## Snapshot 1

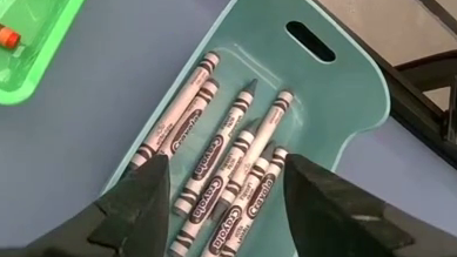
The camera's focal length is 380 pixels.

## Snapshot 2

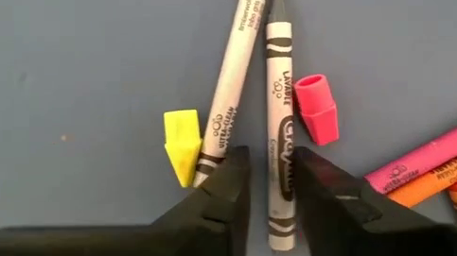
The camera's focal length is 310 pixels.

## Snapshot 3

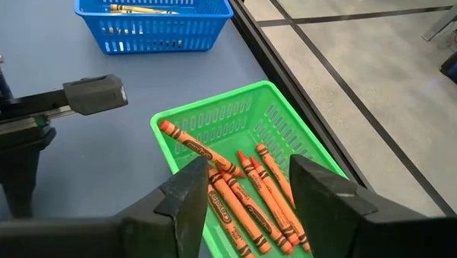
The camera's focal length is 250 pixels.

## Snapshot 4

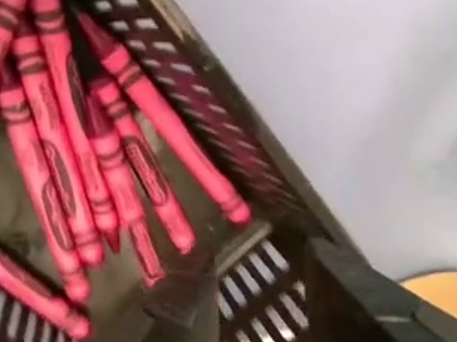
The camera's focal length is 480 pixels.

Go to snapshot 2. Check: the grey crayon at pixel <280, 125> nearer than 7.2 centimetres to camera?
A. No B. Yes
A

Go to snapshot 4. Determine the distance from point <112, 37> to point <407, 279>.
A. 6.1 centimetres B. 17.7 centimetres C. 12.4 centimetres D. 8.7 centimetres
B

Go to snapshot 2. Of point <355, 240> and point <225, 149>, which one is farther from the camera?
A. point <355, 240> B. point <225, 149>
B

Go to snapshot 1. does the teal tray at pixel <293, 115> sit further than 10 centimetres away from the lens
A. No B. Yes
B

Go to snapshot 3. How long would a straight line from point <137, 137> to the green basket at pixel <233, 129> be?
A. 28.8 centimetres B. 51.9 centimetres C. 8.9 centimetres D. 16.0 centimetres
C

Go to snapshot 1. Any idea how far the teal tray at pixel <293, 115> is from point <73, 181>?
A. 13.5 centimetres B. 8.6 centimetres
A

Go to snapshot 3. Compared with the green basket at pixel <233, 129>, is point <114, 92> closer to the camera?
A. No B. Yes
B

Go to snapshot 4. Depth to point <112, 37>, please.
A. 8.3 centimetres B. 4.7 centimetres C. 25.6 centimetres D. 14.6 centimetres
D

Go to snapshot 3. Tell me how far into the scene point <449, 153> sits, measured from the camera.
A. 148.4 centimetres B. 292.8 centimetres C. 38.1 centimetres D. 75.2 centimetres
A

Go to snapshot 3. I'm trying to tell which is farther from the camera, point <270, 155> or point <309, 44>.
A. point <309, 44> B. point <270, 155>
A

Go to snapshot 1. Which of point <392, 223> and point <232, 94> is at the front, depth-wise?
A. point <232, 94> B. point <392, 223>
B

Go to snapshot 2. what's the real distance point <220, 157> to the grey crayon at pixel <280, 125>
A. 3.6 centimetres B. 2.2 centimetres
B

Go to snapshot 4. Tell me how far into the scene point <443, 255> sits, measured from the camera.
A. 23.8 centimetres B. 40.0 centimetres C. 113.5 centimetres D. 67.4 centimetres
A

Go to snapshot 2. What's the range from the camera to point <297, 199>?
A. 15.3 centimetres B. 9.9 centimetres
B

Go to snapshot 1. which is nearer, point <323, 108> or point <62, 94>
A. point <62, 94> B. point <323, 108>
A

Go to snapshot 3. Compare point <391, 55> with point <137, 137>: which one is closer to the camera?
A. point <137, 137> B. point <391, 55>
A

